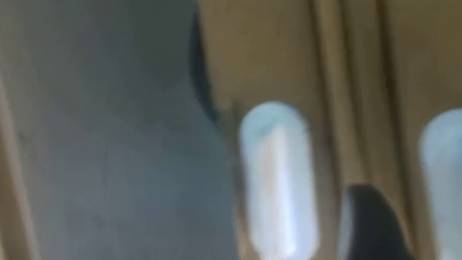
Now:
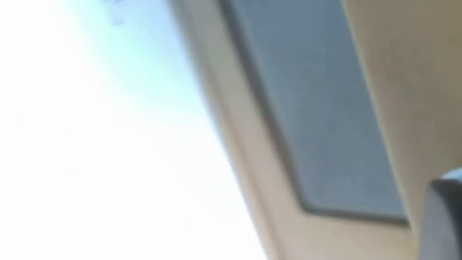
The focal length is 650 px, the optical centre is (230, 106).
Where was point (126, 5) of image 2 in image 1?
out of view
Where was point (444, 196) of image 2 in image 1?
on the gripper
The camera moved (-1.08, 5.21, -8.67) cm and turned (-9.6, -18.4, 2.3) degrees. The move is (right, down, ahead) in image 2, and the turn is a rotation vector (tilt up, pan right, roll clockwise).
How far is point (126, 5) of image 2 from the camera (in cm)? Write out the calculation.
In image 1: out of view, so can't triangulate
Estimated depth: about 29.9 cm
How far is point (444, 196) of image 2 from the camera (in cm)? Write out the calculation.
In image 1: it moves with the camera, so can't triangulate
Estimated depth: about 11.1 cm
